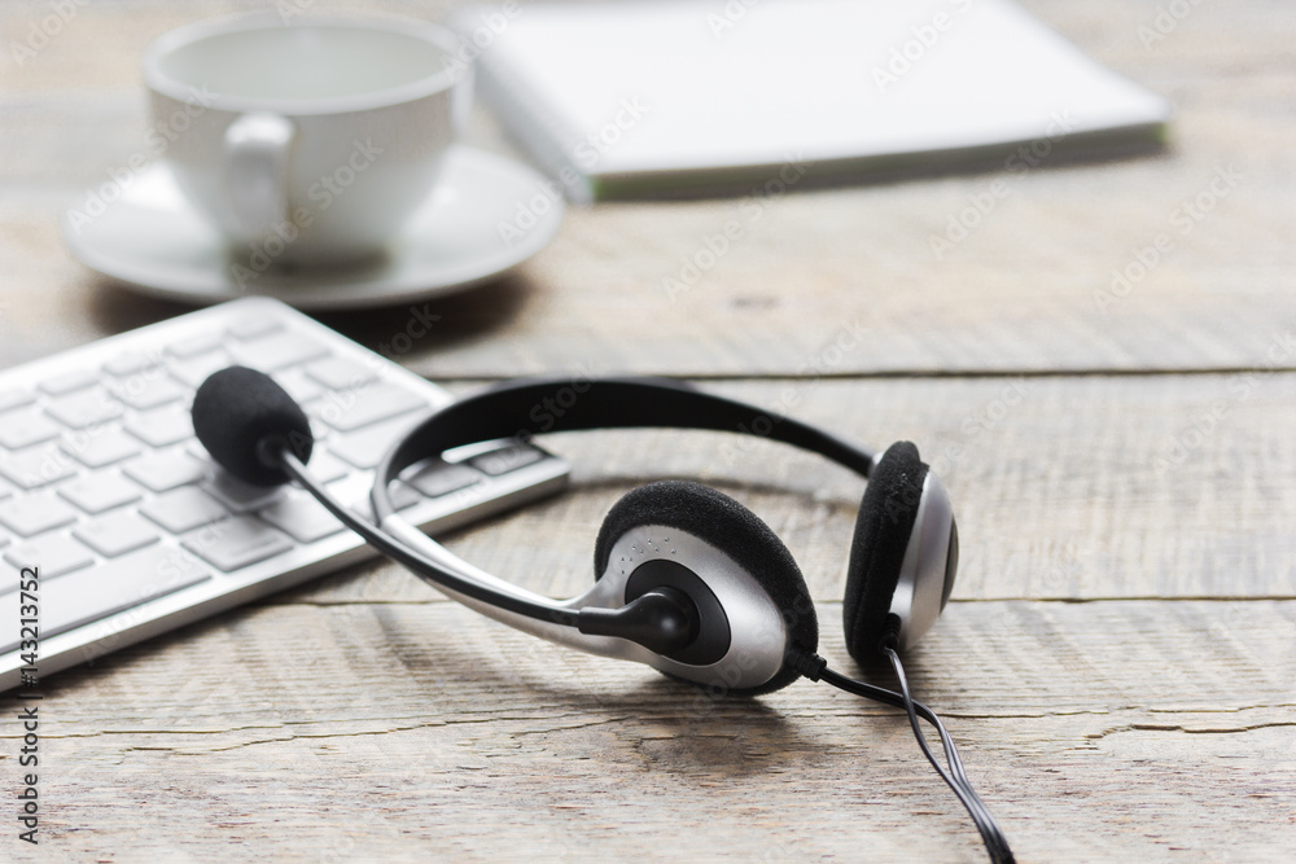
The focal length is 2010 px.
Q1. Distance of the silver ear cup seen at (729,595) from the lens (centimetres)?
A1. 45.2

Q2. Which one is deeper in the image, the white saucer or the black foam microphone windscreen?
A2. white saucer

Q3. Tell me if the black headband is beyond 100 cm from the camera.
A3. No

Q4. What is the distance between the camera and the white coffee cup seen at (306,127) (centimetres)?
A4. 63.5

Q5. In three-dimensional space, how far apart are the silver ear cup seen at (729,595) and the white saucer seen at (406,270) (centimetres)?
A5. 25.9

Q6. Of the surface at (962,150) and the microphone seen at (285,452), which is a longer way from the camera?
A6. surface at (962,150)

